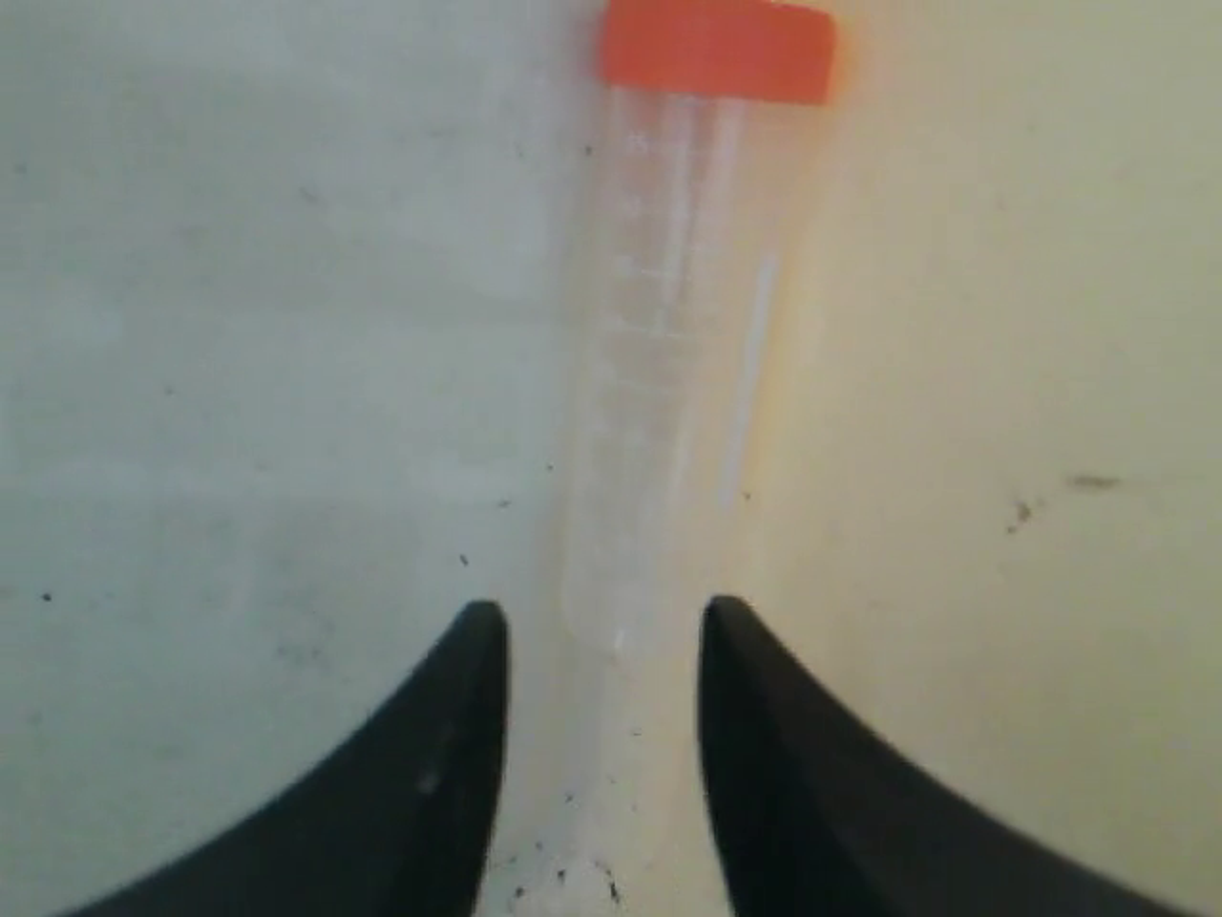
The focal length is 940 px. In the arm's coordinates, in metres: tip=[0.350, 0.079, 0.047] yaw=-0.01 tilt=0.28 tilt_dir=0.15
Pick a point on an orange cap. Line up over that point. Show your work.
Orange cap: pixel (745, 48)
Spot straight below the gripper: (522, 514)
Gap right in the image: about 0.026 m
Gap up in the image: about 0.076 m
Image right, in the arm's axes = (cos(yaw), sin(yaw)) = (cos(-0.01), sin(-0.01)) = (1.000, -0.010)
Image up, in the arm's axes = (-sin(yaw), cos(yaw)) = (0.010, 1.000)
Move = gap right * image right + gap up * image up = 0.026 * (1.000, -0.010) + 0.076 * (0.010, 1.000) = (0.027, 0.076) m
Target = tip + move = (0.350, 0.079) + (0.027, 0.076) = (0.377, 0.155) m
Distance to move = sqrt(0.027^2 + 0.076^2) = 0.081 m
Already lined up (within 0.02 m)? 0.081 >= 0.02, so no
